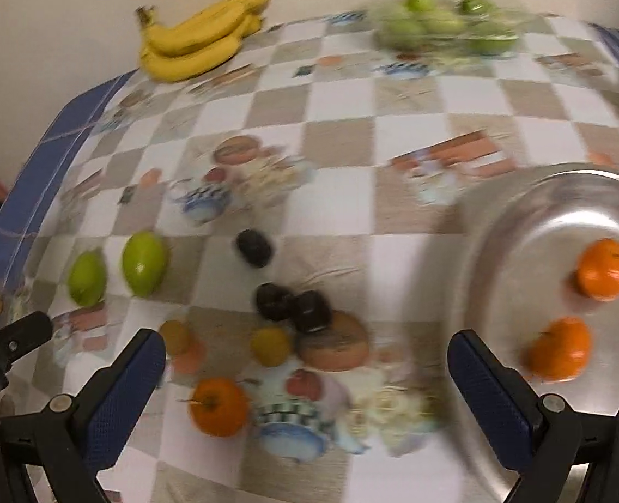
Pixel (x=334, y=489) appears at a camera distance of 16 centimetres.
Between the metal bowl at pixel (x=524, y=211) and pixel (x=151, y=290), the one that lies farther from the camera is pixel (x=151, y=290).
The photo places pixel (x=351, y=414) at a depth of 18 centimetres.
Out of pixel (x=514, y=252) and pixel (x=280, y=247), the one further from the camera is pixel (x=280, y=247).
The metal bowl at pixel (x=524, y=211) lies at a distance from pixel (x=280, y=247) of about 18 centimetres.
Along the camera's viewing axis, pixel (x=56, y=265) is 32 centimetres out.
